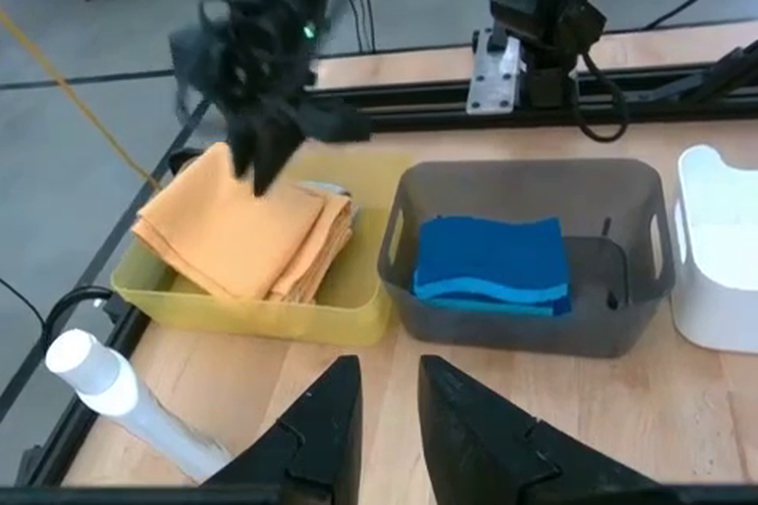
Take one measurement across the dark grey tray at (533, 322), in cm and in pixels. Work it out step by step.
True size ≈ 15.4 cm
Edge pixels: (526, 160), (526, 350)
Size in the image = 350 − 160 = 190 px
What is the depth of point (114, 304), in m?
0.537
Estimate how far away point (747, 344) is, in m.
0.356
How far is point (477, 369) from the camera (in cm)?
40.8
